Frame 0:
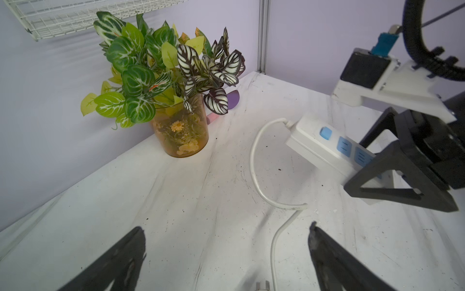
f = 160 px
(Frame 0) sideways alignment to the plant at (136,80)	13.9 cm left
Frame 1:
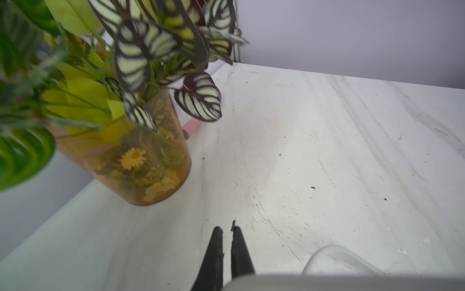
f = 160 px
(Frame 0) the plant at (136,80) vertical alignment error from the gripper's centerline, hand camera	5.6 cm up
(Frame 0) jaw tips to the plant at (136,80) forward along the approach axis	19.6 cm
